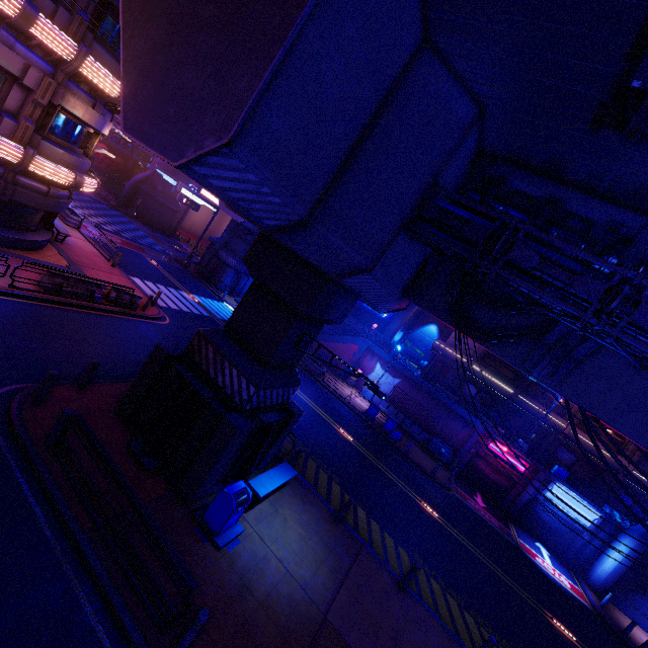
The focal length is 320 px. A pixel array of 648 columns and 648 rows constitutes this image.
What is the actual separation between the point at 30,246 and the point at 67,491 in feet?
49.2

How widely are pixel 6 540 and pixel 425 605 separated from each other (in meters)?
12.0

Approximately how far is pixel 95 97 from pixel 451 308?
1847cm

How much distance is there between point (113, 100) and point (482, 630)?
27.2 metres

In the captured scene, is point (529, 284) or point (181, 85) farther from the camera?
point (529, 284)

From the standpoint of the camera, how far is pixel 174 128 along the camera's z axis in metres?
5.31

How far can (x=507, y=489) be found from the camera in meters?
27.2

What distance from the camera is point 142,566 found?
6.93m

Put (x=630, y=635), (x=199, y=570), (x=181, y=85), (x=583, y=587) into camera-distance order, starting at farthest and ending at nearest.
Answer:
1. (x=583, y=587)
2. (x=630, y=635)
3. (x=199, y=570)
4. (x=181, y=85)

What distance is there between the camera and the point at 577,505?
967 inches

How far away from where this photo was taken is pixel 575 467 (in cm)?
3017

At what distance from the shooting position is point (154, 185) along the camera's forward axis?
44562mm

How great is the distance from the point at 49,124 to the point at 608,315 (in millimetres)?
21118

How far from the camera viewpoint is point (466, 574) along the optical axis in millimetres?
14742

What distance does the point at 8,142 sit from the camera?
512 inches

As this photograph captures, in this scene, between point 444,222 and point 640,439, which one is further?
point 640,439

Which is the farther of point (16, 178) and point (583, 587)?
point (583, 587)

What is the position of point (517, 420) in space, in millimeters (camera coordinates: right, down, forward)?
(19356, 9653, 32344)

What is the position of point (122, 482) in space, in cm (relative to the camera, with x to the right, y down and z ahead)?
(-432, 339, 693)

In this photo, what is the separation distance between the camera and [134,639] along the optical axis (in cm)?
582

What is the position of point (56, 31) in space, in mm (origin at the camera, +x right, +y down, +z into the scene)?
(-10138, -11058, 12266)

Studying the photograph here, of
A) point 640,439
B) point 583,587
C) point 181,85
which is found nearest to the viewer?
point 181,85

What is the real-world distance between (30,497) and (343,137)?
10.2m
